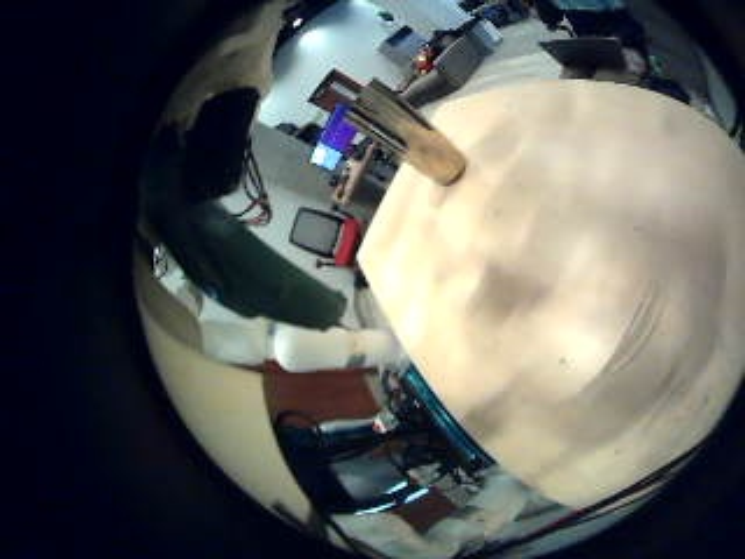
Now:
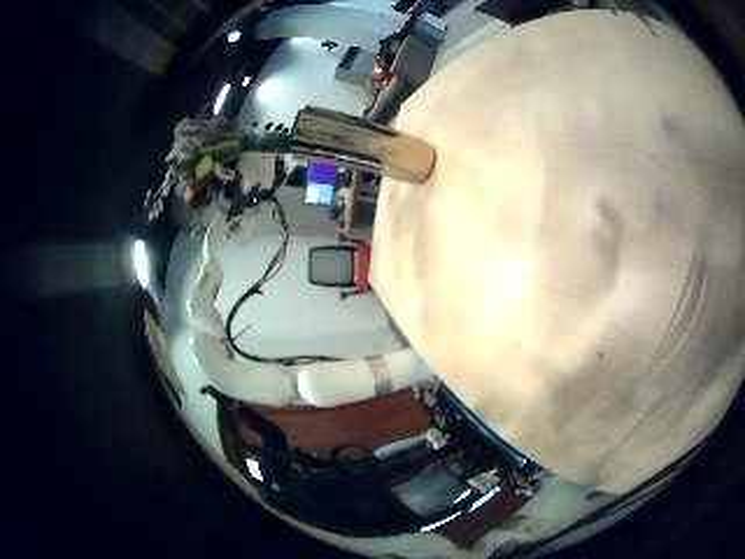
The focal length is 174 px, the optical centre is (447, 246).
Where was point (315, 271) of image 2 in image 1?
[297, 232]
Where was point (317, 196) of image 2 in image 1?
[322, 159]
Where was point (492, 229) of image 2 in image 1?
[498, 246]
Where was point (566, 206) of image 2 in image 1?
[563, 247]
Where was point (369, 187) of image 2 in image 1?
[376, 166]
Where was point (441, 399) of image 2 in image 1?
[403, 385]
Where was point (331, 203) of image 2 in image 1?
[334, 170]
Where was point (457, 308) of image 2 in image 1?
[448, 304]
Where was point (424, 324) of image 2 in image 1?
[410, 312]
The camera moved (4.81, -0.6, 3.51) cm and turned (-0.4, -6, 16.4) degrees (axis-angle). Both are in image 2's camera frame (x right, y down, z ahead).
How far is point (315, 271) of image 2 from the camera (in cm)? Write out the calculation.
In image 1: (297, 232)
Lens distortion: too large to triangulate
Estimated depth ≈ 156.0 cm
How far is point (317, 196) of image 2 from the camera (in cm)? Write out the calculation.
In image 1: (322, 159)
Lens distortion: too large to triangulate
Estimated depth ≈ 166.2 cm
